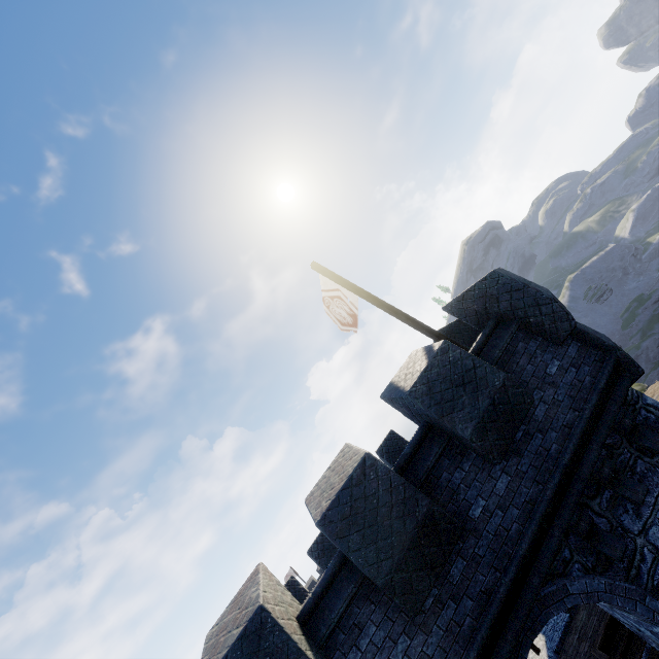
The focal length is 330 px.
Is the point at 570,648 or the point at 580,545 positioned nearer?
the point at 580,545

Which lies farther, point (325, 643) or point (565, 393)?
point (565, 393)

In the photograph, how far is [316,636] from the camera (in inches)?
187

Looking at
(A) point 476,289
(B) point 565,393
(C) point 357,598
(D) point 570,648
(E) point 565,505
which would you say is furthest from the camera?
(D) point 570,648

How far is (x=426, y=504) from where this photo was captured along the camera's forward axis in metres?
4.96

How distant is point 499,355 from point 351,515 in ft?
13.0

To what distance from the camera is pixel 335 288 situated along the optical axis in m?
9.65

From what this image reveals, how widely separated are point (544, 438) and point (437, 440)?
5.91 ft

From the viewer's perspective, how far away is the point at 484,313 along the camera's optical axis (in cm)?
693

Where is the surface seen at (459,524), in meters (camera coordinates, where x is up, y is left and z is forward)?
(-2.97, -1.98, 5.01)

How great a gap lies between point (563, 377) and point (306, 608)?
5852mm

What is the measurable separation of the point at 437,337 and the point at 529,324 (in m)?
1.99

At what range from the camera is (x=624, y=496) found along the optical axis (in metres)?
5.51

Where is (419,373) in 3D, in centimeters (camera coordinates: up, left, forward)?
(-79, -163, 595)

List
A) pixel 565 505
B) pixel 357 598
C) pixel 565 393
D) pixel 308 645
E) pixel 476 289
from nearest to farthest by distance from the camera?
pixel 308 645 → pixel 357 598 → pixel 565 505 → pixel 565 393 → pixel 476 289

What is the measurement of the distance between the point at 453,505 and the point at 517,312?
152 inches

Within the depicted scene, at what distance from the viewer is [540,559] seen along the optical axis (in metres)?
5.01

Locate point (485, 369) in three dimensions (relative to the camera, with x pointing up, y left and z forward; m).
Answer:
(-0.70, -2.74, 5.80)

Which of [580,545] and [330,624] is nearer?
[330,624]

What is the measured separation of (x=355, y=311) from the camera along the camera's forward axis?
9.86 meters

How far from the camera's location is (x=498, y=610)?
468 cm

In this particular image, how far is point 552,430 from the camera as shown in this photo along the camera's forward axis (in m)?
5.71

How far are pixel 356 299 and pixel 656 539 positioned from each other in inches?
288
